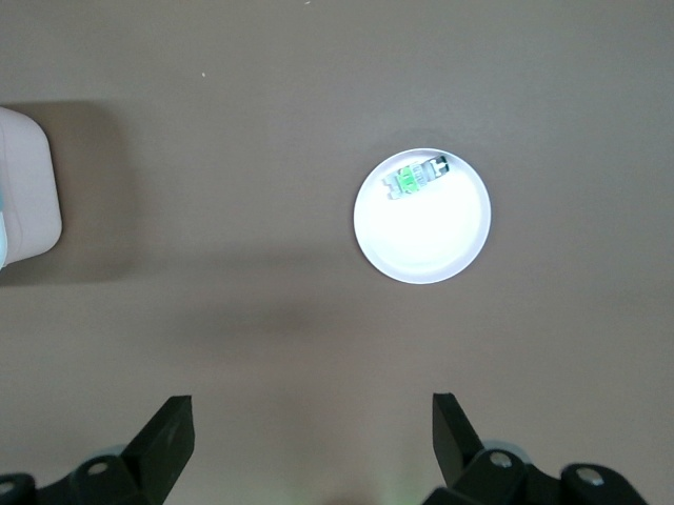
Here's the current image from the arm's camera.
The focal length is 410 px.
Question: what depth is the surface at (x=214, y=403) at
Answer: 628 mm

Question: Camera-wise, the surface at (x=210, y=428) or the surface at (x=434, y=126), which is closer?
Answer: The surface at (x=434, y=126)

Question: Based on this photo, what's the distance between the surface at (x=117, y=23) and the surface at (x=603, y=403)?
Answer: 878 mm

Question: Using depth, how far is the surface at (x=99, y=195) from the surface at (x=214, y=403)?
Answer: 354 mm

Question: How far away does the surface at (x=66, y=388) sit from the point where this was shot?
Answer: 634 mm

Question: How much distance separates the camera from the surface at (x=99, y=195)?
Answer: 581 mm

Question: What distance is the surface at (x=603, y=403) from the camera at?
Answer: 605 mm

